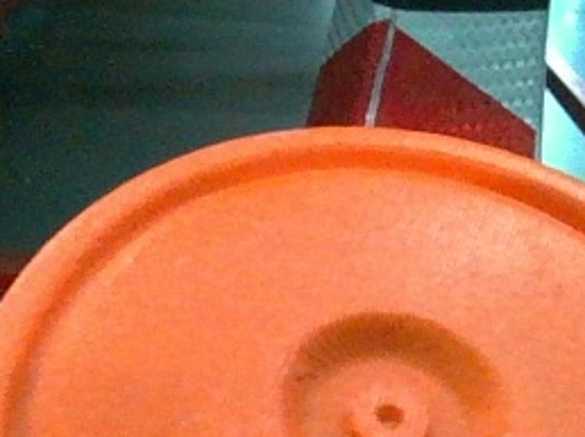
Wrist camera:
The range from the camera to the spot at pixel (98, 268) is 6.3 cm.
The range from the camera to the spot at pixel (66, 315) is 6.3 cm.
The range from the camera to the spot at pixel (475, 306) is 6.6 cm.
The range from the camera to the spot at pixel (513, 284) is 6.6 cm.
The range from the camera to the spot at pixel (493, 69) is 56.4 cm.
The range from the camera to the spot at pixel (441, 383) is 6.5 cm.
